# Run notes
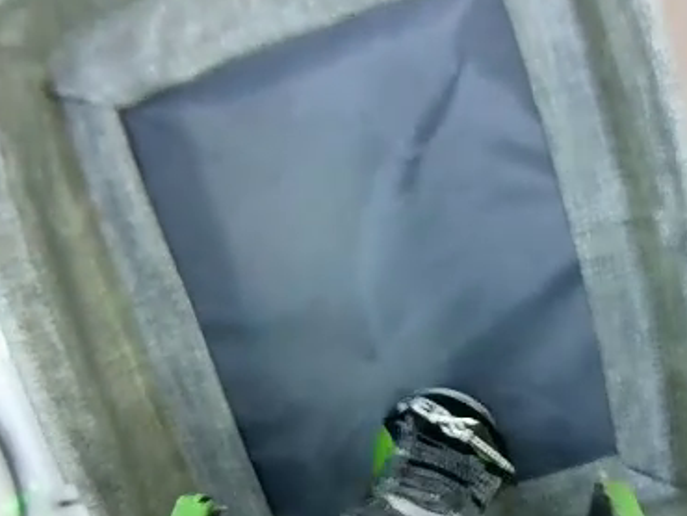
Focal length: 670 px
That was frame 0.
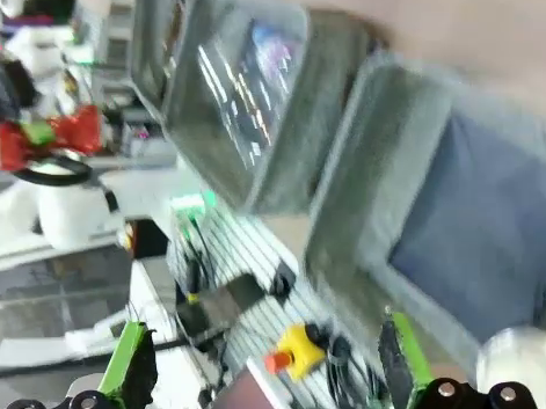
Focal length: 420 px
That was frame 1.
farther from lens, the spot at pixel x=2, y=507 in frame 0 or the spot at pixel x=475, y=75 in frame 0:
The spot at pixel x=2, y=507 in frame 0
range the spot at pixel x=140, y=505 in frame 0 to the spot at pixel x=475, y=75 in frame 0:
21.2 centimetres
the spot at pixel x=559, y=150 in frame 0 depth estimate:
24.5 centimetres
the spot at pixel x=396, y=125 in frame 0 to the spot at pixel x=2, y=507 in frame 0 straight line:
42.7 centimetres
